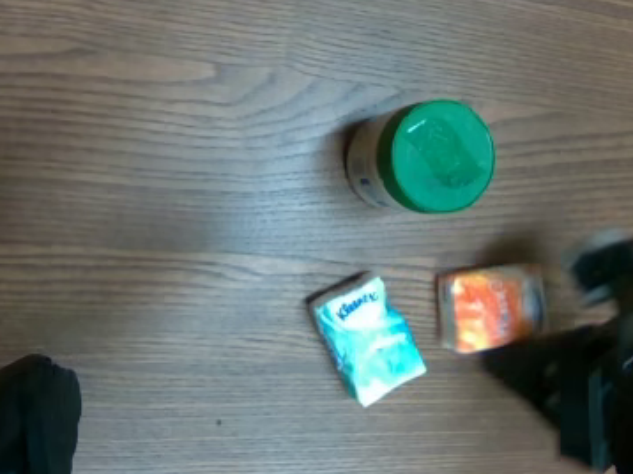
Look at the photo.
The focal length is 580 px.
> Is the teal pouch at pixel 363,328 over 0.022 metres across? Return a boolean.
True
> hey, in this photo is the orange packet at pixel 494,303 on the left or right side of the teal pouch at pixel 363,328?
Right.
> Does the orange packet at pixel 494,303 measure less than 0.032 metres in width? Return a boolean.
False
